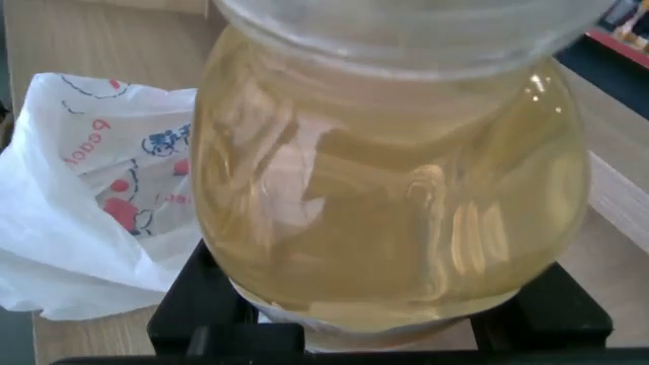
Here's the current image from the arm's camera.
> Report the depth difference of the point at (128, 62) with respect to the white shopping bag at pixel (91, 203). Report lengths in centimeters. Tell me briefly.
Looks like 26.5 centimeters.
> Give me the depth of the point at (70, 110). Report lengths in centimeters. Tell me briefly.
Depth: 33.4 centimeters.
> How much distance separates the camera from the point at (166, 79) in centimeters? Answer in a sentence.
It's roughly 54.5 centimeters from the lens.
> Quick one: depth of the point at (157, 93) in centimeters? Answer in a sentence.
The point at (157, 93) sits about 37.6 centimeters away.
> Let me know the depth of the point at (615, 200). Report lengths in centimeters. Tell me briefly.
21.0 centimeters, roughly.
